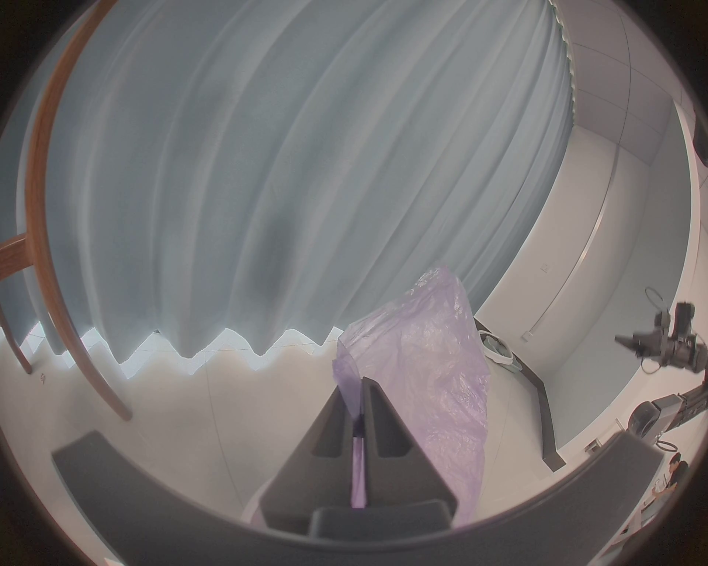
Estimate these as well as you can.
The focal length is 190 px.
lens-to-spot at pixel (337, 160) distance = 273 mm
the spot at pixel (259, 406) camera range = 374 mm
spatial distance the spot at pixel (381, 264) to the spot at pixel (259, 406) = 523 mm
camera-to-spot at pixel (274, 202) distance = 307 mm
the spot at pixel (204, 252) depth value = 268 mm
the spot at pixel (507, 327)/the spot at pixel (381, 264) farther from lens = the spot at pixel (507, 327)
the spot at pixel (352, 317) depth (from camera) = 690 mm
